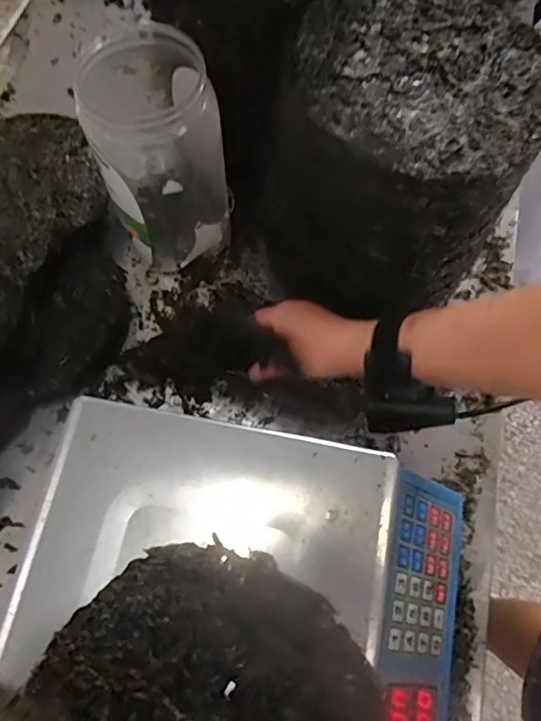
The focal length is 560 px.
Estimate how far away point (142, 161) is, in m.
0.50
